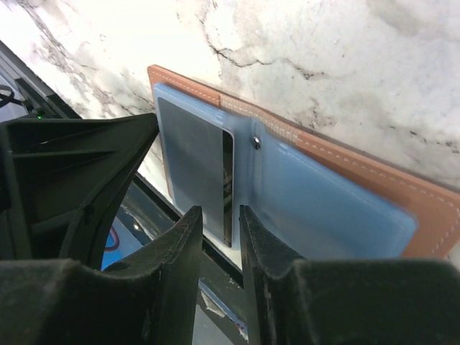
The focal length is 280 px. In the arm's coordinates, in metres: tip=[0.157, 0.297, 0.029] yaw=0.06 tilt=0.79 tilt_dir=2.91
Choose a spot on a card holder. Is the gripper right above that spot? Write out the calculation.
Card holder: at (328, 218)
Where the gripper would land: (225, 207)
Gap right in the picture ≈ 0.053 m
Gap up in the picture ≈ 0.025 m (measured parallel to the ground, though from here the point appears below the landing spot)
Picture right, in the arm's axes = (cos(yaw), sin(yaw)) = (cos(0.06), sin(0.06)) = (0.998, 0.060)
Picture up, in the arm's axes = (-sin(yaw), cos(yaw)) = (-0.060, 0.998)
Move = gap right × picture right + gap up × picture up = 0.053 × (0.998, 0.060) + 0.025 × (-0.060, 0.998) = (0.051, 0.028) m
Target = tip + move = (0.157, 0.297) + (0.051, 0.028) = (0.208, 0.325) m
Distance to move = √(0.051² + 0.028²) = 0.058 m
Lined up (within 0.02 m)? 0.058 ≥ 0.02, so no
